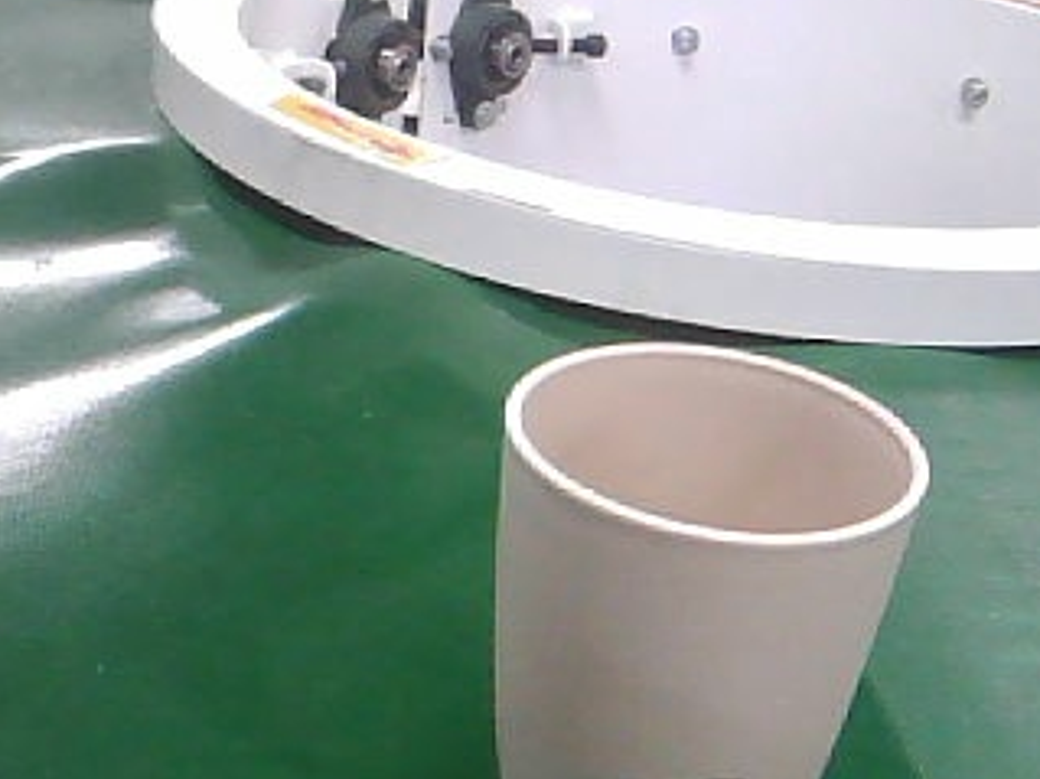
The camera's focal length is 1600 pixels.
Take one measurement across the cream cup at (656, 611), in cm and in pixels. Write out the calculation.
Actual size: about 7.1 cm
Opposite edges: (497, 611), (885, 611)
Size in pixels = 885 - 497 = 388 px
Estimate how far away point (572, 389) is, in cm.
31.3
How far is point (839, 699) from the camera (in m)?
0.292
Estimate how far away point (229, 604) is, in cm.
40.5
